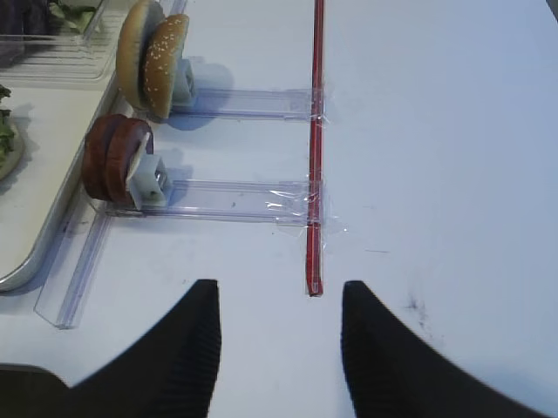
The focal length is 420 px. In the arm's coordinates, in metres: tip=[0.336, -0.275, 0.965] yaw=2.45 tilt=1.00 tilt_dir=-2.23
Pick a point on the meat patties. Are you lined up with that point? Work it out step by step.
Meat patties: at (119, 163)
Spot straight below the gripper: (294, 414)
Error right in the image ≈ -0.115 m
Error up in the image ≈ 0.147 m
Image right, in the arm's axes = (cos(yaw), sin(yaw)) = (cos(2.45), sin(2.45)) = (-0.770, 0.638)
Image up, in the arm's axes = (-sin(yaw), cos(yaw)) = (-0.638, -0.770)
Move = error right × image right + error up × image up = -0.115 × (-0.770, 0.638) + 0.147 × (-0.638, -0.770) = (-0.005, -0.187) m
Goal = tip + move = (0.336, -0.275) + (-0.005, -0.187) = (0.331, -0.462) m
Length of the move = √((-0.005)² + (-0.187)²) = 0.187 m
Lined up (within 0.02 m)? 0.187 ≥ 0.02, so no
